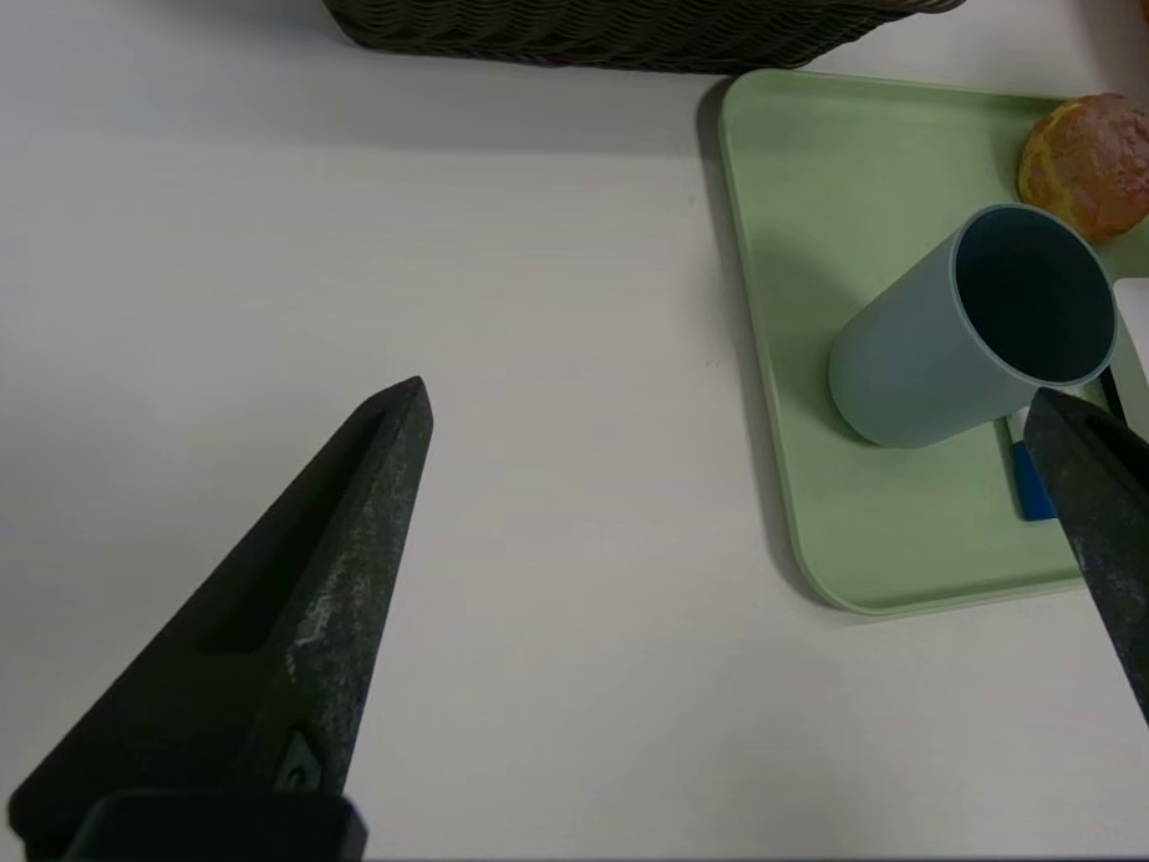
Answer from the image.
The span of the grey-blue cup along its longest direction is 11.2 centimeters.
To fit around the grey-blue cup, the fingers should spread 6.7 centimeters.
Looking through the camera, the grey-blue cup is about 27.4 centimeters away.
